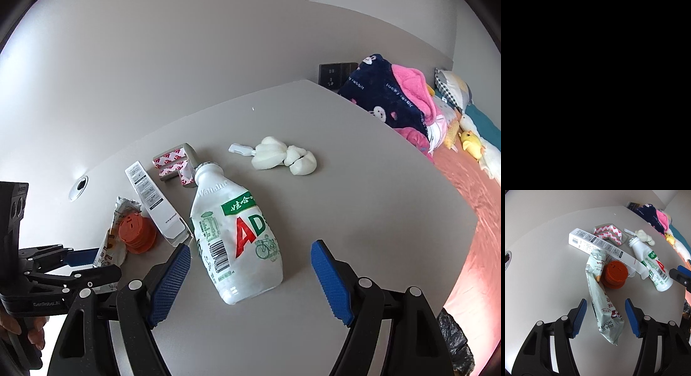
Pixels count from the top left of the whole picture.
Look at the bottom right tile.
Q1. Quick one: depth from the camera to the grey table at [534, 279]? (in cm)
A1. 12.4 cm.

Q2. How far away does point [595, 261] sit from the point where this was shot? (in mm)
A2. 121 mm.

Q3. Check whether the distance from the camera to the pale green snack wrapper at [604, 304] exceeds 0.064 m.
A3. Yes.

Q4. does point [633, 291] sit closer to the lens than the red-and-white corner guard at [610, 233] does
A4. Yes.

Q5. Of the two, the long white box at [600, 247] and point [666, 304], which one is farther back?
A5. Point [666, 304].

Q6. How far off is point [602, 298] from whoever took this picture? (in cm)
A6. 10.8 cm.

